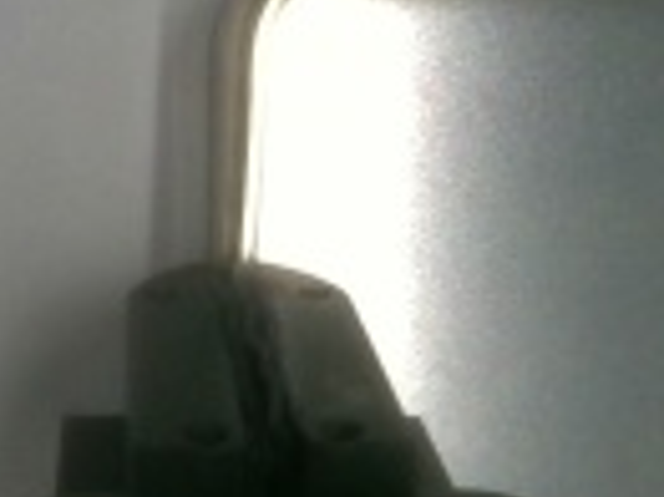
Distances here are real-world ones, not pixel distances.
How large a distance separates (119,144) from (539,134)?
0.126 ft

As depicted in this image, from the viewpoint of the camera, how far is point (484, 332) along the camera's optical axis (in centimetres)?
10.6

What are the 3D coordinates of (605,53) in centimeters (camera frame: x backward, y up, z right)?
(-10.6, 1.7, 2.4)

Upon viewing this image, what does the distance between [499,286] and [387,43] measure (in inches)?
0.98

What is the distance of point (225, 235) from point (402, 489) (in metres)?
0.03

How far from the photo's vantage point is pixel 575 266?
109 mm

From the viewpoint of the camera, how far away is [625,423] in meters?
0.12

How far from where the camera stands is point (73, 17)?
0.345 ft

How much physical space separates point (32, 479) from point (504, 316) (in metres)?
0.05

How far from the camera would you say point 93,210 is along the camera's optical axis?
91 mm

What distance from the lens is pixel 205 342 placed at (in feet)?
0.28

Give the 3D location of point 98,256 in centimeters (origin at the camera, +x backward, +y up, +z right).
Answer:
(-9.1, -0.1, -2.0)

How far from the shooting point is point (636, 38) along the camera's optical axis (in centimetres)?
10.6

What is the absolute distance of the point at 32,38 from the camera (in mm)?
104

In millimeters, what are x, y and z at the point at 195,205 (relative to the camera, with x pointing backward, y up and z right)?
(-94, 4, -12)

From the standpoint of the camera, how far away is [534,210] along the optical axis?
10.5 centimetres
